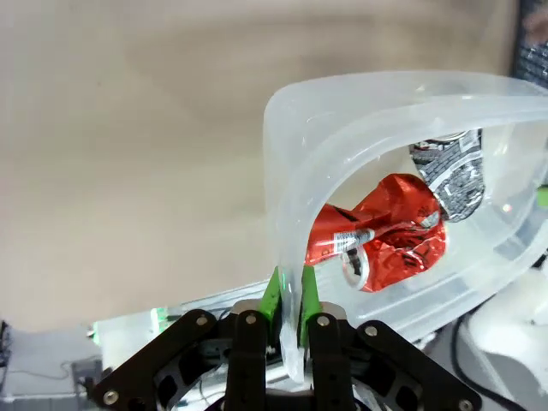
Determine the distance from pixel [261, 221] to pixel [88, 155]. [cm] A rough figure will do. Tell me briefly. The distance of pixel [261, 221] from pixel [88, 155] is about 23 cm.
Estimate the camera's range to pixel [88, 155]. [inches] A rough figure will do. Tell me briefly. Pixel [88, 155] lies at roughly 10 in from the camera.
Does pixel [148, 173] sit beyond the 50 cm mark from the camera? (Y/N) N.
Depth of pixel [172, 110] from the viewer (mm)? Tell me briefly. In camera coordinates, pixel [172, 110] has a depth of 279 mm.
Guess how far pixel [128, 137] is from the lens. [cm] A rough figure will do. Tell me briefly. Along the camera's viewing axis, pixel [128, 137] is 27 cm out.
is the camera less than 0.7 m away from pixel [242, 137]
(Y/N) Y.
